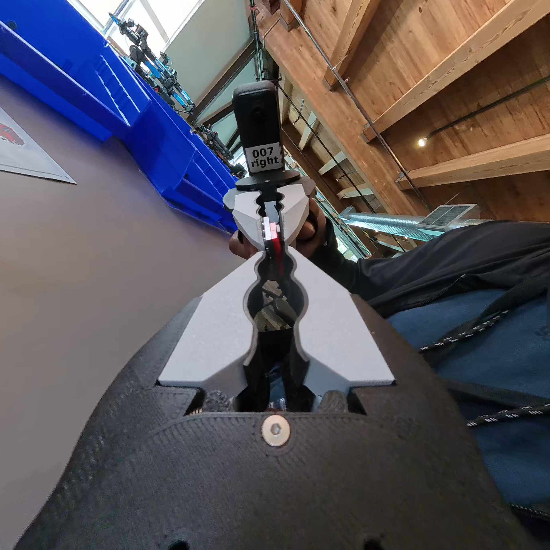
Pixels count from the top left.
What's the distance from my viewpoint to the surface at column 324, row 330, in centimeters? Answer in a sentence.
Measured from the camera, the surface at column 324, row 330 is 7.9 cm away.
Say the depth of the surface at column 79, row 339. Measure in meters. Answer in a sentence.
From the viewpoint of this photo, the surface at column 79, row 339 is 0.140 m away.
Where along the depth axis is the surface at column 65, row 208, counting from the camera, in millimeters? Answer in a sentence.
The surface at column 65, row 208 is at a depth of 207 mm.
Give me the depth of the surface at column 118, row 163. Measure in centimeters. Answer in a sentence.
The distance between the lens and the surface at column 118, row 163 is 36.6 cm.
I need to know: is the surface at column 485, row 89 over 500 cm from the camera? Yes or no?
No.
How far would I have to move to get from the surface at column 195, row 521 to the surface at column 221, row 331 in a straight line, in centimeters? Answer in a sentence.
The direct distance between the surface at column 195, row 521 and the surface at column 221, row 331 works out to 4.6 cm.
